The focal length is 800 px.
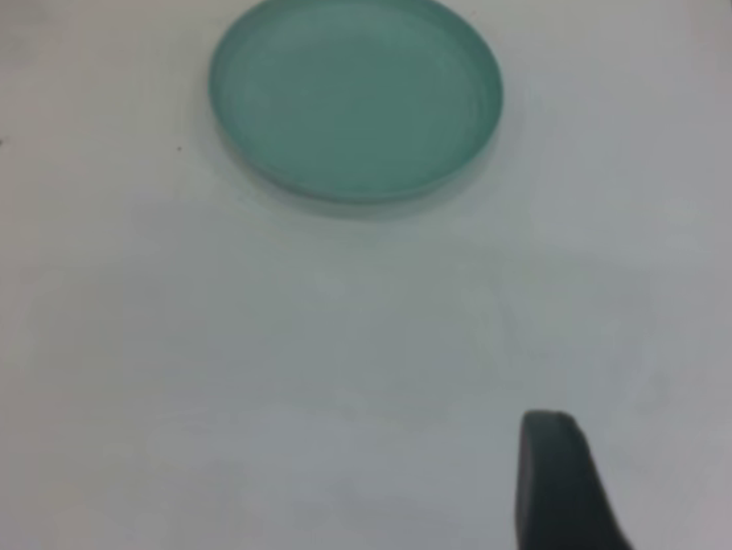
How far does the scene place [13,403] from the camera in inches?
17.56

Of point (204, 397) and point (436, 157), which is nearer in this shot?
point (204, 397)

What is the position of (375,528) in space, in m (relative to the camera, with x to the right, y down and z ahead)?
(0.005, 0.132, 0.422)

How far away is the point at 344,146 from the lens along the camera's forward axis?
0.551 metres

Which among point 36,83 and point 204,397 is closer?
point 204,397

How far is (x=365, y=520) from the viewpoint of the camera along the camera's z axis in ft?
1.391

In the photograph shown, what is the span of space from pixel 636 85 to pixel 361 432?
1.124 ft

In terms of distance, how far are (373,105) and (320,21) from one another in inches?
3.56

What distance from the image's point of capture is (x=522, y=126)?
574mm

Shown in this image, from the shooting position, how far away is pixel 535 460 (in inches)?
4.23

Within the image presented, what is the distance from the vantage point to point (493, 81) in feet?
1.898

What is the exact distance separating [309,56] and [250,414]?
279 millimetres

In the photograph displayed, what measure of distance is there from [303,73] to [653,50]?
10.66 inches

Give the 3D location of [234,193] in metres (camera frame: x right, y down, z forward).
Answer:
(-0.086, -0.054, 0.529)

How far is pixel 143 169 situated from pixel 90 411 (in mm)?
169

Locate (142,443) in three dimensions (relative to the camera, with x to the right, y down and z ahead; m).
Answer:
(-0.121, 0.091, 0.438)

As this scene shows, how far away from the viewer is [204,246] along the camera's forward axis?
506 millimetres

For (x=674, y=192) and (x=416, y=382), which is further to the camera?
(x=674, y=192)

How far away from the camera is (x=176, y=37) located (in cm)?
59.9

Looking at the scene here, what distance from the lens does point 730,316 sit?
50.1cm

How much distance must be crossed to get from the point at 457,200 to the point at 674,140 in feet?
0.555
